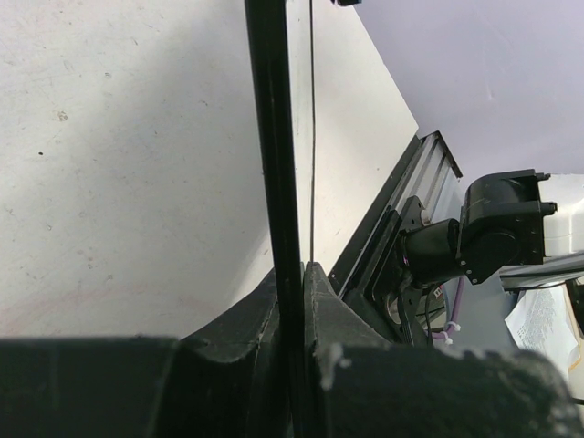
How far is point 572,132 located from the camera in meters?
0.556

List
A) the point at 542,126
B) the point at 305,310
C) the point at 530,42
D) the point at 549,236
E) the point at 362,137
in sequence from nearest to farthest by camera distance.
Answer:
the point at 305,310
the point at 549,236
the point at 362,137
the point at 530,42
the point at 542,126

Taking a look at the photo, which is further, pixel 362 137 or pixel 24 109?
pixel 362 137

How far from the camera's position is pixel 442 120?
2.084ft

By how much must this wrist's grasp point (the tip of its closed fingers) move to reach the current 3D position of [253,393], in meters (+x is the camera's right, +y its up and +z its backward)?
(-0.009, -0.007, 0.092)

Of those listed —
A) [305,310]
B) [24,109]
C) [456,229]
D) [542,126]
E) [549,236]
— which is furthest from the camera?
[542,126]

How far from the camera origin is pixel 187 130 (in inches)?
10.81

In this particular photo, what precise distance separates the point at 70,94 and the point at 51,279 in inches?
4.06

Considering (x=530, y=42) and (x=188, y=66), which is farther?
(x=530, y=42)

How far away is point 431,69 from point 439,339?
0.403 metres

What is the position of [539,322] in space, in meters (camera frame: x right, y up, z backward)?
(0.472, -0.197, -0.718)

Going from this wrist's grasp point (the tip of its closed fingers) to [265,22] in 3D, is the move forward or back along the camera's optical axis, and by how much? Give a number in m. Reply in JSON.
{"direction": "back", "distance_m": 0.092}

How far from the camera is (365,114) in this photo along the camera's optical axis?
0.483m

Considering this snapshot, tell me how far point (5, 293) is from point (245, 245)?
0.140m

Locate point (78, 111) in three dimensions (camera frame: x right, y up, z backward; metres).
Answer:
(-0.117, 0.059, -0.222)

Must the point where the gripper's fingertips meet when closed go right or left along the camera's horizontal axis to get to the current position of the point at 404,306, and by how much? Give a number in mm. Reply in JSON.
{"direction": "right", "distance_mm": 113}

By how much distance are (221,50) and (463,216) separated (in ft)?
0.871

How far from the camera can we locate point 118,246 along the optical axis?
0.707ft

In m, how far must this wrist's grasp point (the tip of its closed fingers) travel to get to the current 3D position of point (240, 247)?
0.133

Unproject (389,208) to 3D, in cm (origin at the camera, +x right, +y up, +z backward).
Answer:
(11.3, 1.2, -45.2)

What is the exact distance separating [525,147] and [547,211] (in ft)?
1.118

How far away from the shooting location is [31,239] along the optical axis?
0.616 feet

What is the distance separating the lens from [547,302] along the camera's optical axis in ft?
2.618

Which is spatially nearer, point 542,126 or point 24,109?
point 24,109

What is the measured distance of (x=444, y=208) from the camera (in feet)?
1.912

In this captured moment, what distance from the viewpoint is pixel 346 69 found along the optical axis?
1.575 ft

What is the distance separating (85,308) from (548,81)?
2.043 feet
